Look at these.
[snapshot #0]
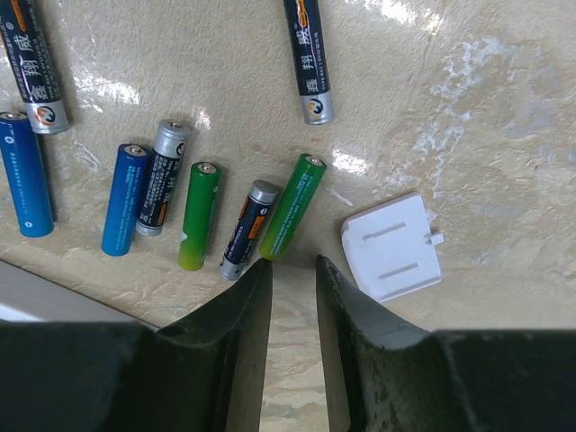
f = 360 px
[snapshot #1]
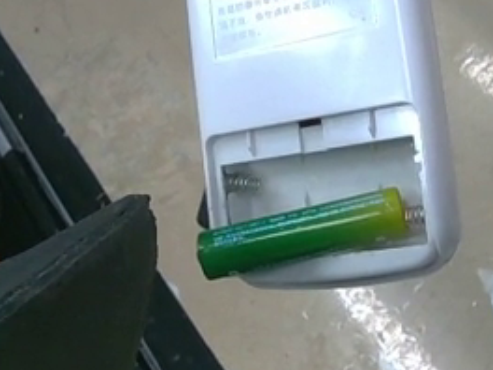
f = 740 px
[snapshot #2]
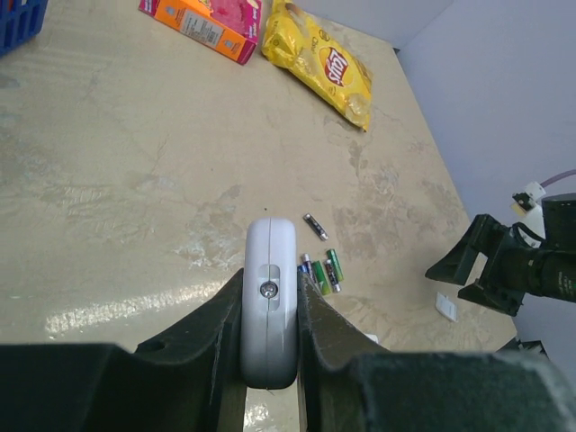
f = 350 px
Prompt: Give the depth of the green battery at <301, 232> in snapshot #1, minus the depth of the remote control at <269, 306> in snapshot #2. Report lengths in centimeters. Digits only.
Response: 4

